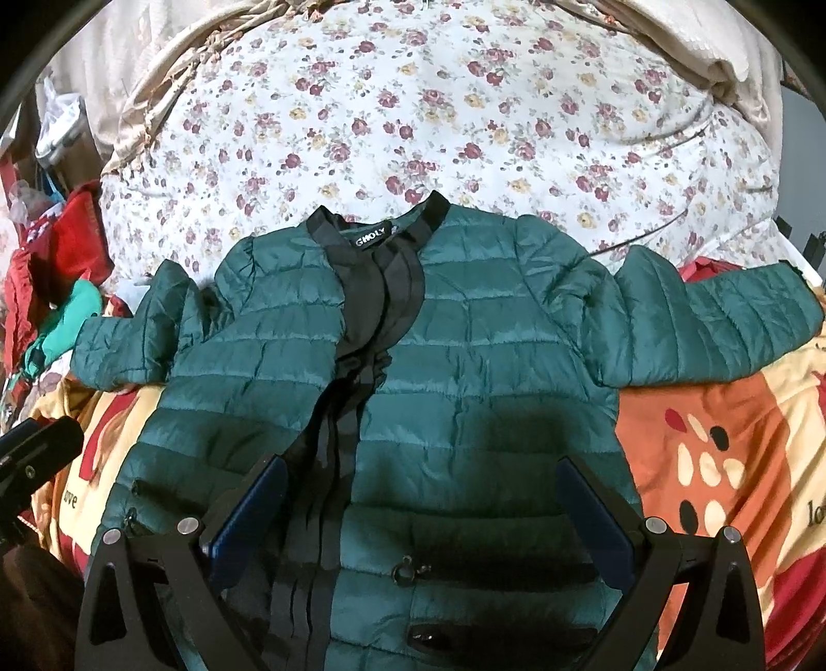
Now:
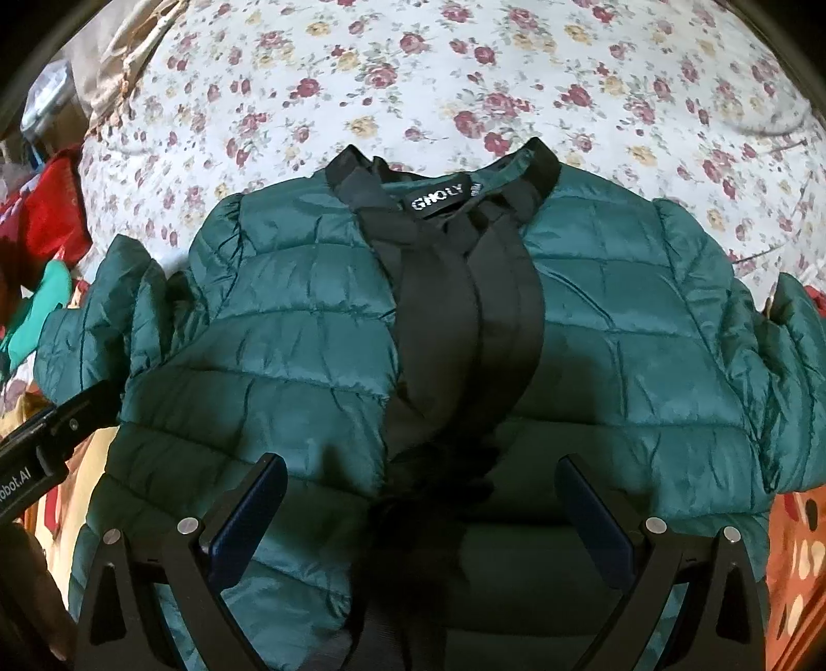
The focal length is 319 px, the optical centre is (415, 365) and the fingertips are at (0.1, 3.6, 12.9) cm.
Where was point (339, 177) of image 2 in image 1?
[315, 227]
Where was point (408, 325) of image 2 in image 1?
[350, 308]
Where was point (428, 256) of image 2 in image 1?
[362, 270]
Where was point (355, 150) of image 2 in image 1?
[324, 209]
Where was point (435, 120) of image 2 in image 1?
[374, 183]
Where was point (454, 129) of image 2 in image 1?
[386, 190]
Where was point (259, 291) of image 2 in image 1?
[268, 297]
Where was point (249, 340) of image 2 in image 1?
[264, 321]
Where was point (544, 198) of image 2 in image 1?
[434, 230]
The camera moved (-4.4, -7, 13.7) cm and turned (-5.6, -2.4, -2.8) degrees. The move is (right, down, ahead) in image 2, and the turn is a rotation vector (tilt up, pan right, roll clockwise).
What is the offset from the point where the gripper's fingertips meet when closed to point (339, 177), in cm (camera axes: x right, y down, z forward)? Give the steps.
In image 1: (315, 227)
Lens distortion: too large to triangulate
Depth ≈ 19.9 cm
Right of the camera ≈ -5.5 cm
Down from the camera ≈ -13.7 cm
From the fingertips = (right, down, depth) − fingertips = (-5.5, -13.7, 19.9) − (0.1, 3.6, 12.9) = (-5.6, -17.3, 7.0) cm
Between the fingers? no
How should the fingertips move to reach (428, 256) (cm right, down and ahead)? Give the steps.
In image 1: (362, 270)
Lens distortion: too large to triangulate
Depth ≈ 17.7 cm
Right of the camera ≈ 0.8 cm
Down from the camera ≈ -6.3 cm
From the fingertips = (right, down, depth) − fingertips = (0.8, -6.3, 17.7) − (0.1, 3.6, 12.9) = (0.7, -9.9, 4.8) cm
Between the fingers? no
